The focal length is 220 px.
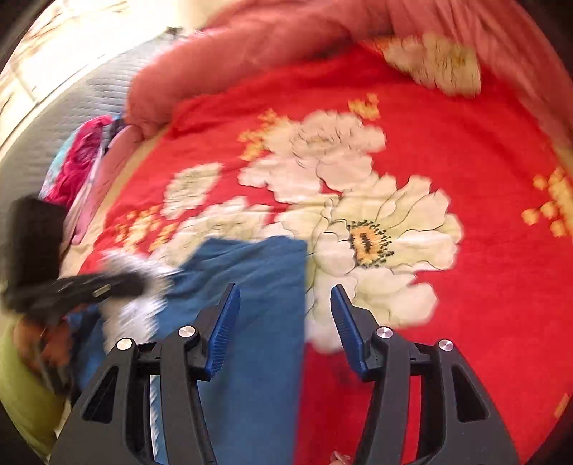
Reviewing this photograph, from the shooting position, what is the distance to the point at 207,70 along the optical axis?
1.275 ft

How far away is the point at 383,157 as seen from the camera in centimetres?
19.0

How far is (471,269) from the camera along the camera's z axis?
0.353ft

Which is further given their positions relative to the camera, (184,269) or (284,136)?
(284,136)

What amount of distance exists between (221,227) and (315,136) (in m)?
0.152

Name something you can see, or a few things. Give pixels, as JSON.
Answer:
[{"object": "pink quilt", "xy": [268, 43]}, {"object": "red floral blanket", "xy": [483, 161]}]

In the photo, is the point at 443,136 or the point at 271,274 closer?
the point at 271,274

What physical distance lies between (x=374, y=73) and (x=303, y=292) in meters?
0.353

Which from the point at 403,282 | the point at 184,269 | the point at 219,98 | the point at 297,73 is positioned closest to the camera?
the point at 403,282

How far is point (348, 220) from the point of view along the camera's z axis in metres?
0.167

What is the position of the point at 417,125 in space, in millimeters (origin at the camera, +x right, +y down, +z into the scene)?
(152, -126, 196)

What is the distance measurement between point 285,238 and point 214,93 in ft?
1.547

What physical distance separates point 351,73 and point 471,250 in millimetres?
326

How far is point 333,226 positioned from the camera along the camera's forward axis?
0.169 metres

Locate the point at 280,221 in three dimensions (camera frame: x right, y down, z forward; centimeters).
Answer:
(-0.3, -1.2, 19.3)

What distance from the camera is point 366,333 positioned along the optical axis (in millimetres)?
76

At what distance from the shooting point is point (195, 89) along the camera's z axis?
0.443 metres

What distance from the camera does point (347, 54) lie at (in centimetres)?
28.6
